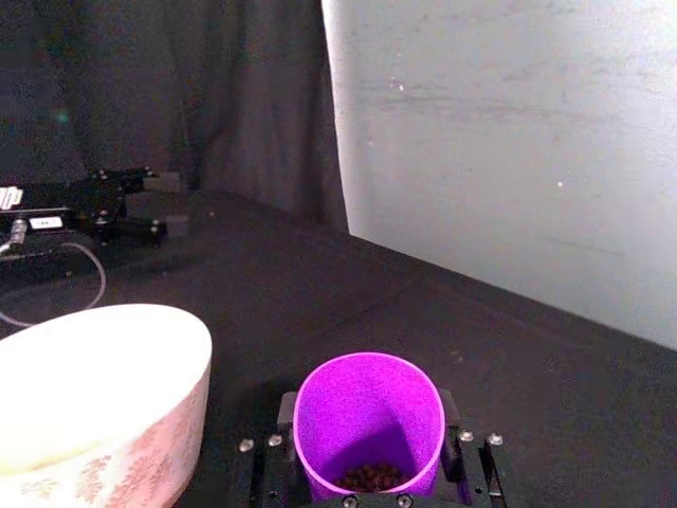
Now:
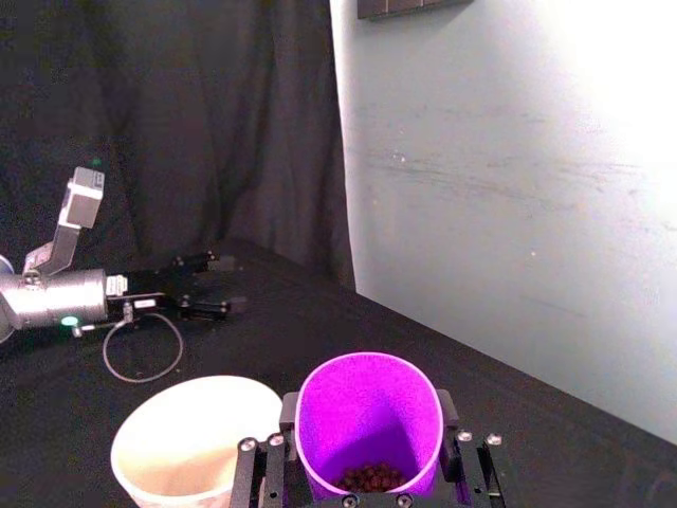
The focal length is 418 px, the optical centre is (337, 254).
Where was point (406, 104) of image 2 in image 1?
[403, 17]
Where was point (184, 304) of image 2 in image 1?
[99, 220]
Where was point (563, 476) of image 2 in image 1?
[640, 440]
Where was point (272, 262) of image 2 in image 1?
[249, 208]
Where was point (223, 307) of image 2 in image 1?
[154, 226]
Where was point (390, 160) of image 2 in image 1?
[387, 90]
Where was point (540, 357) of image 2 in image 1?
[567, 310]
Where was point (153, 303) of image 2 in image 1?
[59, 222]
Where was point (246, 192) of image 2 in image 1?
[222, 135]
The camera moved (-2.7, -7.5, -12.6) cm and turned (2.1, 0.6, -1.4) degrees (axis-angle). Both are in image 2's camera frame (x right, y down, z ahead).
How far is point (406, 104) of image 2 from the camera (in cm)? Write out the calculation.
Same point in image 1: (403, 17)
Lens distortion: small
Corrected for the turn = (403, 17) rotated by (-2.1, -0.6, 1.4) degrees = (403, 39)
Parallax in y = 39 − 104 = -65 px
Pixels from centre = 39 − 254 = -215 px
Depth = (focal length × move down − pixels from centre × move ahead) / parallax = (418 × (-7.5) − (-215) × (-12.6)) / (-65) = (-3135 − 2709) / (-65) = -5844 / (-65) = 89.9 cm
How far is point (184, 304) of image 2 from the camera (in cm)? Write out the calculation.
Same point in image 1: (99, 220)
Lens distortion: small
Corrected for the turn = (99, 220) rotated by (-2.1, -0.6, 1.4) degrees = (95, 229)
Parallax in x = 95 − 184 = -89 px
Pixels from centre = 95 − 337 = -242 px
Depth = (focal length × move right − pixels from centre × move ahead) / parallax = (418 × (-2.7) − (-242) × (-12.6)) / (-89) = (-1128.6 − 3049.2) / (-89) = -4177.8 / (-89) = 46.9 cm
